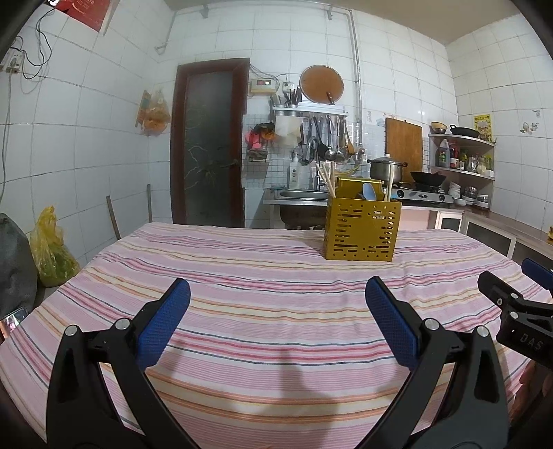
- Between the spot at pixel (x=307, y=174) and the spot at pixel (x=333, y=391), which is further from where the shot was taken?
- The spot at pixel (x=307, y=174).
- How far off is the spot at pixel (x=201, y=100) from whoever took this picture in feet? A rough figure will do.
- About 5 feet.
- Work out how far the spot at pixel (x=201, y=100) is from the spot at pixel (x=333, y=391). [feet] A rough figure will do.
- About 6 feet.
